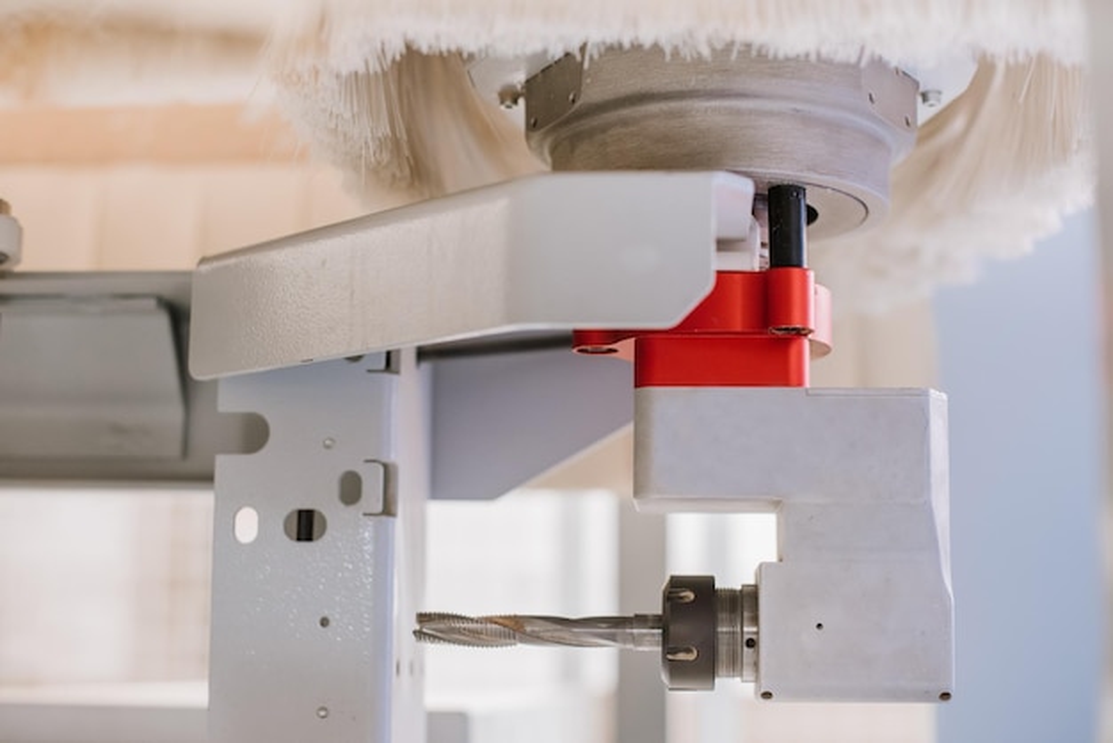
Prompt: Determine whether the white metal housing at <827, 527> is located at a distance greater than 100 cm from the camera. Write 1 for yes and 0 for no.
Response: 0

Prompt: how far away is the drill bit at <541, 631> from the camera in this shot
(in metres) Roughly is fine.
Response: About 0.69 m from the camera.

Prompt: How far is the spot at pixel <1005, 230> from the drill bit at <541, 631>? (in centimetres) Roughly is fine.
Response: Straight line: 30 cm.

